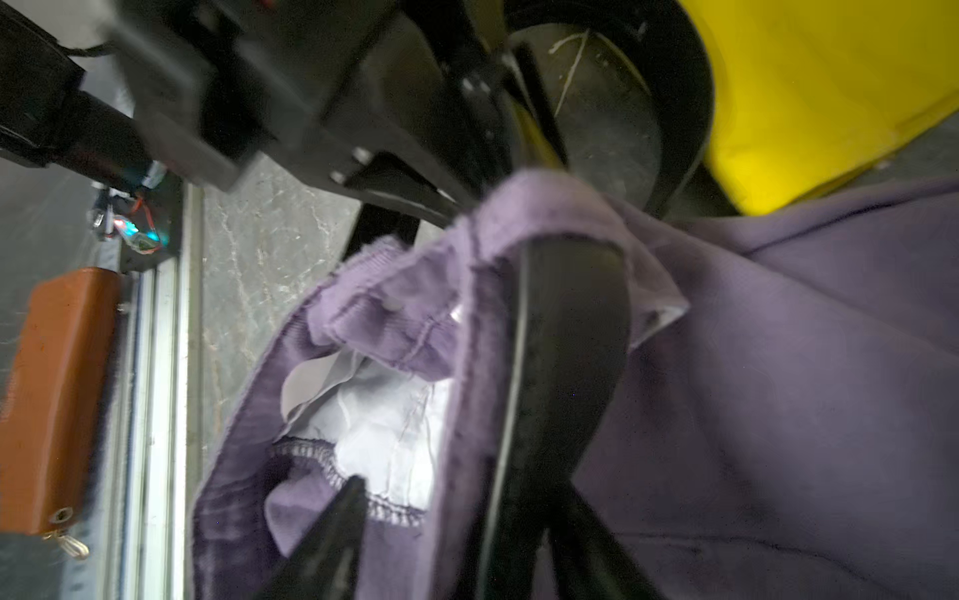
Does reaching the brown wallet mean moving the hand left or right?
left
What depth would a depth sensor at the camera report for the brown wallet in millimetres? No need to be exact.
263
